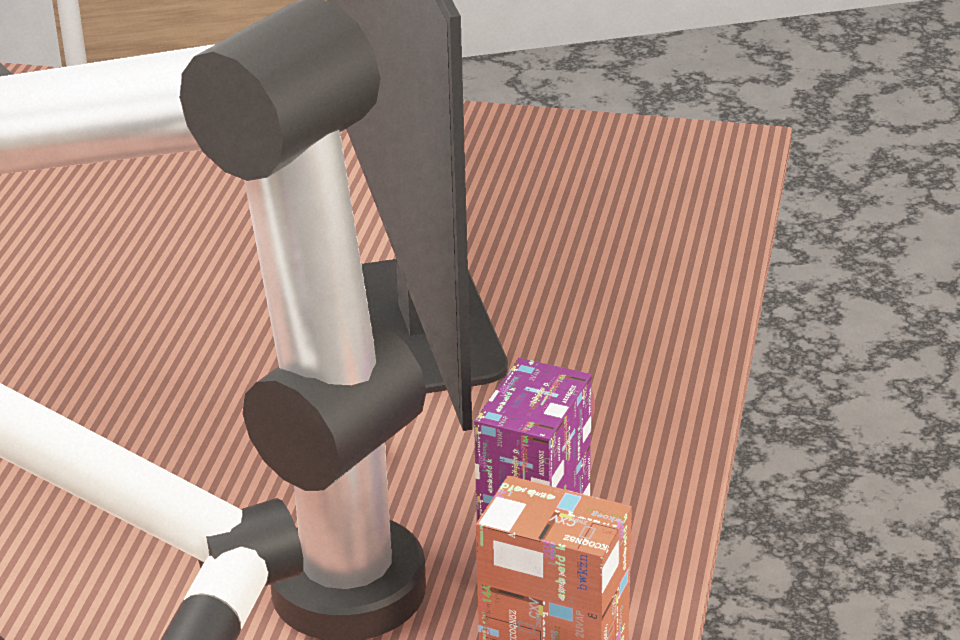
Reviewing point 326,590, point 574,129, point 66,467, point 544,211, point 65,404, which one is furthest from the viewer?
point 574,129

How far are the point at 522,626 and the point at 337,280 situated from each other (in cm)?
28.7

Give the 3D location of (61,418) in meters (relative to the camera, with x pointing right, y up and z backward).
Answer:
(-0.289, -0.068, -1.443)

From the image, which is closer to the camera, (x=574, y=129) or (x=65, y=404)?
(x=65, y=404)

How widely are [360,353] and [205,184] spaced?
74.4 cm

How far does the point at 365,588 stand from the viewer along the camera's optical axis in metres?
1.625

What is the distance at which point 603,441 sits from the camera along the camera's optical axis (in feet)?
6.009

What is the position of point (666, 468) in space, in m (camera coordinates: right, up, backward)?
(0.160, -0.128, -1.798)

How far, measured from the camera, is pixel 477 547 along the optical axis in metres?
1.500

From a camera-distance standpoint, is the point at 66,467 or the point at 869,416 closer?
the point at 66,467

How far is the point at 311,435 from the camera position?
4.985 feet

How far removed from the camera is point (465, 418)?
66.18 inches

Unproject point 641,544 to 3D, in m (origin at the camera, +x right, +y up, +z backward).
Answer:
(0.132, -0.184, -1.716)

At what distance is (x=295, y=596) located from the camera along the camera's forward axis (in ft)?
5.311

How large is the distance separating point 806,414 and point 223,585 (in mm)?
1895

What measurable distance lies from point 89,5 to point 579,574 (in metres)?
1.563

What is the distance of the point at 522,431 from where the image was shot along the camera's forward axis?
5.130 ft

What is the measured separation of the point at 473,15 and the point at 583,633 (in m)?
2.803

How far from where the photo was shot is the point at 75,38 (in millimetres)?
2799

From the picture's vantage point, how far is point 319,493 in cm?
157.5

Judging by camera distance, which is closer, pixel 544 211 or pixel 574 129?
pixel 544 211

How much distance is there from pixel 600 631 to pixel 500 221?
0.726 metres

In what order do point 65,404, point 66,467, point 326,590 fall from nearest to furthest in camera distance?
1. point 66,467
2. point 326,590
3. point 65,404
